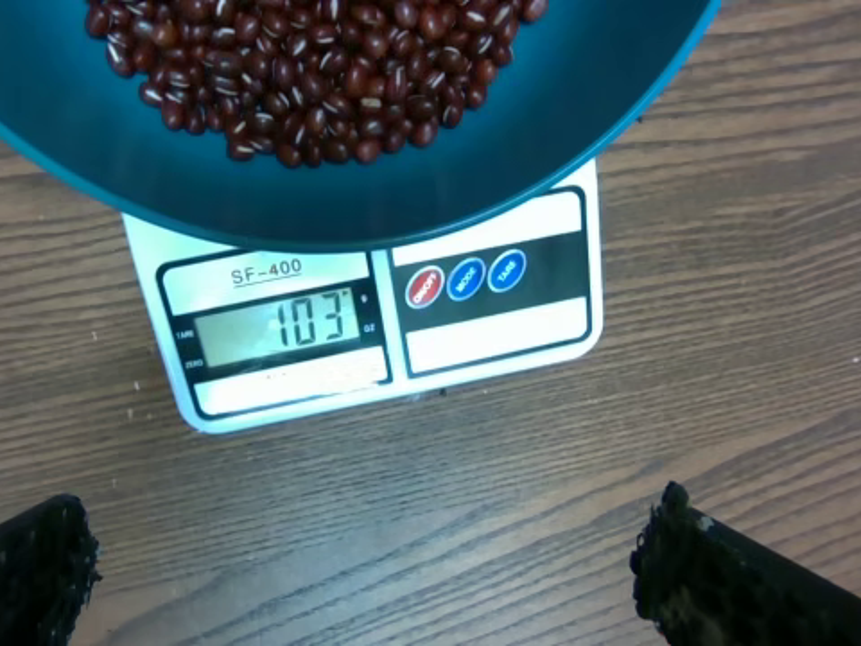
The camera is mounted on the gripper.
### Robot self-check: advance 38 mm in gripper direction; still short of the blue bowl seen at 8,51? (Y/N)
Y

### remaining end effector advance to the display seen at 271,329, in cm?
10.3 cm

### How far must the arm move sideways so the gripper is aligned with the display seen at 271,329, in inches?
Left by 1.4 in

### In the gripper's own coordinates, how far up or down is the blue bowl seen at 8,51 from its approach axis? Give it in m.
Up by 0.070 m

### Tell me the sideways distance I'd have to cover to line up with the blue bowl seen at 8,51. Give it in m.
Left by 0.074 m

